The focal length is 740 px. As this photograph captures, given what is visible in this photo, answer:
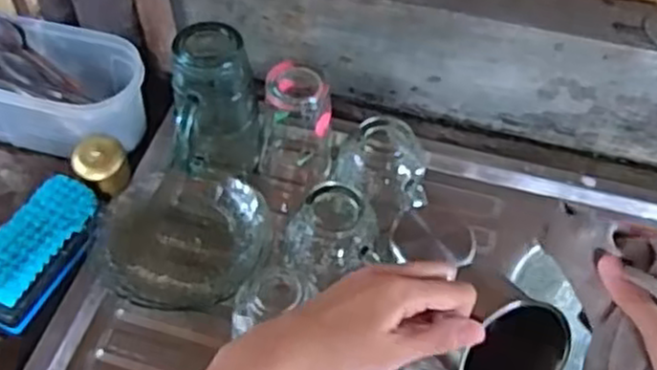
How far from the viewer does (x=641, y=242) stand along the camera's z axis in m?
0.39

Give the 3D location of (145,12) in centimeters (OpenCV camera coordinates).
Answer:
(-16.5, -15.5, 66.1)

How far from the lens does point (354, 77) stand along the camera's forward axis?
2.351 feet

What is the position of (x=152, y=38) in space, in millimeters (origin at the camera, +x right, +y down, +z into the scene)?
(-163, -135, 679)

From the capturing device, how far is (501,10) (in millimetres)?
643

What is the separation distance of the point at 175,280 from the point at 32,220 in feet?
0.41

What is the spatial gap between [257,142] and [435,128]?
180 millimetres

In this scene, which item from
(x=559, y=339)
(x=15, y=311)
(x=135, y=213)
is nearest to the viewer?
(x=559, y=339)

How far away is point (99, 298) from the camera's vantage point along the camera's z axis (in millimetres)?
581

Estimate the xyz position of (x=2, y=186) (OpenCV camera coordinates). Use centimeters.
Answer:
(-29.6, 0.2, 65.6)

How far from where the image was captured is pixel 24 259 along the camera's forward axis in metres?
0.57

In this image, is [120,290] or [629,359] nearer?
[629,359]

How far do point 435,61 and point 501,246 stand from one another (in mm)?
173

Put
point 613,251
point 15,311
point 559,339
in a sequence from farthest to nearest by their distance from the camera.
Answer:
point 15,311 > point 559,339 > point 613,251

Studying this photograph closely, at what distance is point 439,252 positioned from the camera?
1.842 feet

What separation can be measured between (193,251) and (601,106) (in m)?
0.38

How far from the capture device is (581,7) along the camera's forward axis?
2.132ft

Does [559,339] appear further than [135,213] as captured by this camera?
No

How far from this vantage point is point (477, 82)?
676 millimetres

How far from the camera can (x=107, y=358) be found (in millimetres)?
555

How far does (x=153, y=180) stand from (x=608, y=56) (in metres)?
0.40

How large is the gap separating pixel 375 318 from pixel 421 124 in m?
0.38

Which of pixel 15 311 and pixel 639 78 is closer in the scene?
pixel 15 311
